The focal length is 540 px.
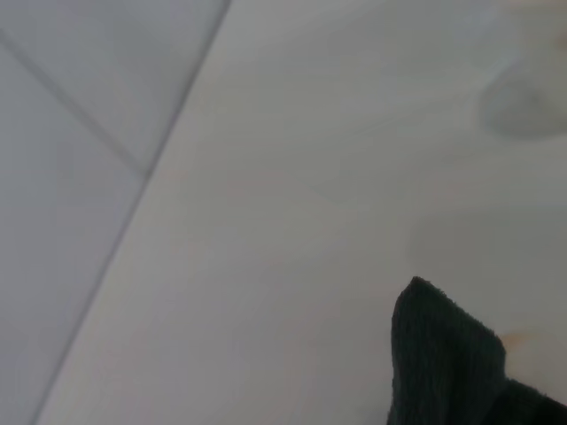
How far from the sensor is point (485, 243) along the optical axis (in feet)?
0.851

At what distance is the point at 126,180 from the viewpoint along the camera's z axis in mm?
439

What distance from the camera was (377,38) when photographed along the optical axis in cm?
42.1

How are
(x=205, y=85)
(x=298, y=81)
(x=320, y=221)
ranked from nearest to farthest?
(x=320, y=221), (x=298, y=81), (x=205, y=85)

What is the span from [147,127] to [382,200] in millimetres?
245

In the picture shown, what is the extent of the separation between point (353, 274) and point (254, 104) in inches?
8.41

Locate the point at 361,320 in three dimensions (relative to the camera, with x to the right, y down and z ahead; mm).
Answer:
(41, 52, 267)

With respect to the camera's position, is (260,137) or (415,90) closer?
(415,90)

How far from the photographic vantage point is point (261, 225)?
350 mm

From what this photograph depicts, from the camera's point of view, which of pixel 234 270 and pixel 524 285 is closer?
pixel 524 285

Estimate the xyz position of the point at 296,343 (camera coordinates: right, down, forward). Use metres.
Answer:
(0.010, 0.066, 0.278)

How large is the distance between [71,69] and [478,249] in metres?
0.321

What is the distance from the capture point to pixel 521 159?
28.0 cm

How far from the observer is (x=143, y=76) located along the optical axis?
47.8 cm

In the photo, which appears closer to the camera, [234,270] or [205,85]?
[234,270]

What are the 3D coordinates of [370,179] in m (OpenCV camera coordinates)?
(0.056, -0.022, 0.326)

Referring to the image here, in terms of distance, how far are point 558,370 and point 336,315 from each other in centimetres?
10.3

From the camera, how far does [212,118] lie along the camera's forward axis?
473mm

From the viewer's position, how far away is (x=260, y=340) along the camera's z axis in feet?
0.953

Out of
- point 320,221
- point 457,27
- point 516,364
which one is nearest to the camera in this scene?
point 516,364

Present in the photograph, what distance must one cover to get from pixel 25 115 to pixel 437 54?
0.284m

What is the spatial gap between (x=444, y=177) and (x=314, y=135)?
0.370ft

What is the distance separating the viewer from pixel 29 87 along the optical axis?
0.379 m
